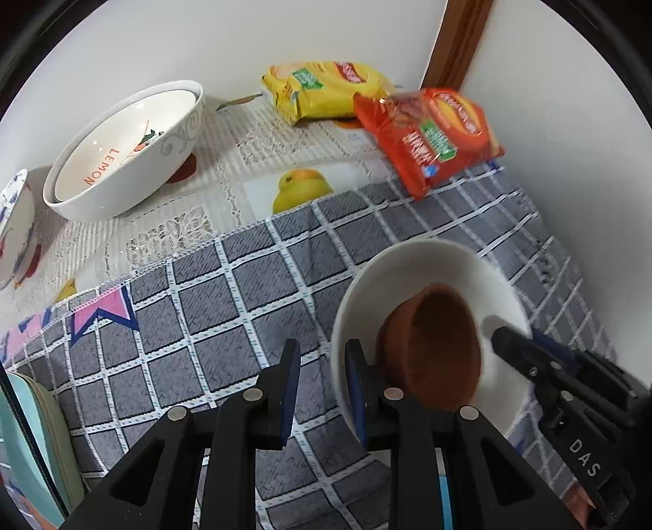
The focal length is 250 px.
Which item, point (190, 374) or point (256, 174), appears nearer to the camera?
point (190, 374)

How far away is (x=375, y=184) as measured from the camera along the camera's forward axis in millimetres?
211

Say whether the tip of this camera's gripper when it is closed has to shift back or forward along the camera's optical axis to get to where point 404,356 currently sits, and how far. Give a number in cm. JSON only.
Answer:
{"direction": "back", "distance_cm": 2.9}

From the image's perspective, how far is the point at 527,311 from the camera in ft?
0.535

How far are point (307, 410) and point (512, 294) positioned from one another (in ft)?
0.476

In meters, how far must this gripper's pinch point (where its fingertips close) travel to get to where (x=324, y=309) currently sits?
0.039

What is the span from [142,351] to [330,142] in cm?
26.0

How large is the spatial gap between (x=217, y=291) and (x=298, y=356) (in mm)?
87

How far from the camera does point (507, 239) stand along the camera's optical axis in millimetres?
207

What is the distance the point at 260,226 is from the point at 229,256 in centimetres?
3.3

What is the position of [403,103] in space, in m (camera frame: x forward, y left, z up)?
(0.182, -0.077, 0.170)

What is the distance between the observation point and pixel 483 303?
136 mm

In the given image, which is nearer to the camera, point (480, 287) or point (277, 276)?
point (480, 287)

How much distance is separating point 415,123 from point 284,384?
23.0cm

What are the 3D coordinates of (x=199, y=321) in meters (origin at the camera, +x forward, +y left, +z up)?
(0.153, 0.082, -0.025)

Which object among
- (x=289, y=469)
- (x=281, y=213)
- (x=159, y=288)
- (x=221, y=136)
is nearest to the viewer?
(x=289, y=469)

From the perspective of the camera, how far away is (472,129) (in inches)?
7.99

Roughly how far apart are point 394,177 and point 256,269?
15.6 centimetres

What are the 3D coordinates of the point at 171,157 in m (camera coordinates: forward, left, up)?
(0.157, 0.121, 0.102)

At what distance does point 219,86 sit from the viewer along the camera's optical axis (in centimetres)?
24.6

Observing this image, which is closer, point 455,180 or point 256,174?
point 256,174

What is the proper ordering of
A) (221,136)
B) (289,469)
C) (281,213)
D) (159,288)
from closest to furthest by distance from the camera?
1. (289,469)
2. (159,288)
3. (281,213)
4. (221,136)

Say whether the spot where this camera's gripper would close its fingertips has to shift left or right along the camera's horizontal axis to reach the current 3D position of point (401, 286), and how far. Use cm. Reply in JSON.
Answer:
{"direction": "right", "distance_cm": 4.5}

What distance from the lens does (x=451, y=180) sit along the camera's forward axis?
0.237 metres

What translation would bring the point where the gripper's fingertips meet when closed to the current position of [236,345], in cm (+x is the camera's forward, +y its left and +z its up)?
(2.1, 5.4, -0.5)

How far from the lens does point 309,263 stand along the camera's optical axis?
0.578ft

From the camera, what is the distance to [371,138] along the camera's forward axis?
251 mm
